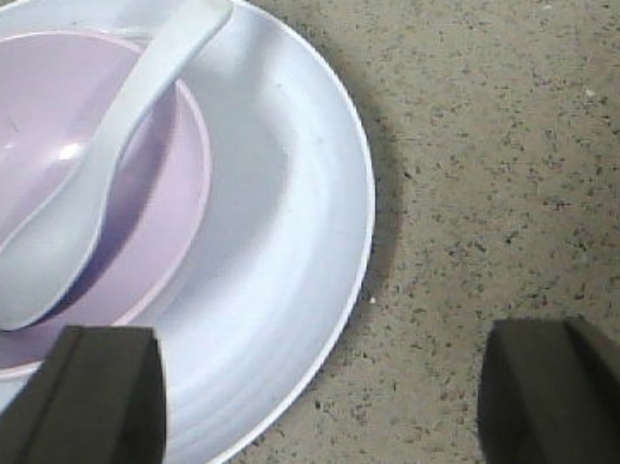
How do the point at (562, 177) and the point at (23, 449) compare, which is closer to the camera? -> The point at (23, 449).
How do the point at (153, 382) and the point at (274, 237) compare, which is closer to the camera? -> The point at (153, 382).
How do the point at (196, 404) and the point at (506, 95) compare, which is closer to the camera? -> The point at (196, 404).
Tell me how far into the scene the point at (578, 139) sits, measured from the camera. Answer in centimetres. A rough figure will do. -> 35 cm.
